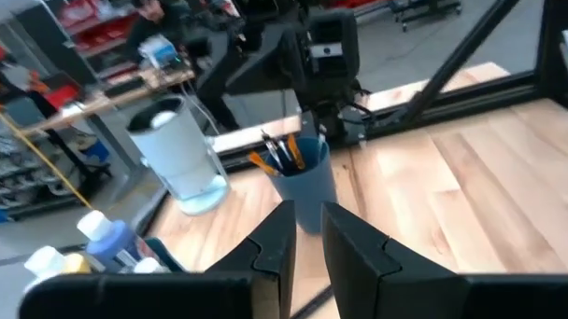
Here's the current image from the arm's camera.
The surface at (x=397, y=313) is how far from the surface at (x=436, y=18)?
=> It comes to 412.3 centimetres.
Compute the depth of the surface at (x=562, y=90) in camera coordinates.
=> The depth is 48.1 centimetres.
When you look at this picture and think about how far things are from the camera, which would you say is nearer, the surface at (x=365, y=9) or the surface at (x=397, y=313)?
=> The surface at (x=397, y=313) is closer to the camera.
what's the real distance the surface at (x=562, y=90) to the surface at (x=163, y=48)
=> Just about 218.8 centimetres.
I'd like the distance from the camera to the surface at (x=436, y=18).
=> Approximately 343.0 centimetres.
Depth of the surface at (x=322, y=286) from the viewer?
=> Somewhere near 36.4 centimetres.
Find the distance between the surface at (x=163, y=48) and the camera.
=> Close to 211.3 centimetres.
